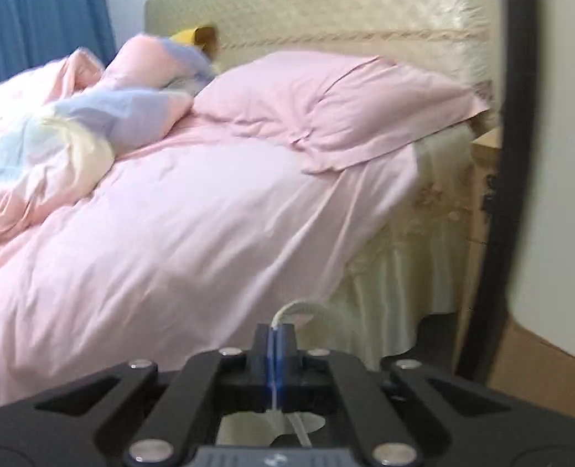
depth of pixel (444, 136) (mm) = 741
dist the bed at (172, 238) to pixel (288, 74) (mm) = 436
distance between pixel (151, 160) and pixel (574, 24) (mm) = 724
Distance (pixel (433, 10), pixel (444, 136)) (mm) = 319
viewer distance to the bed at (172, 238) (mm) = 490
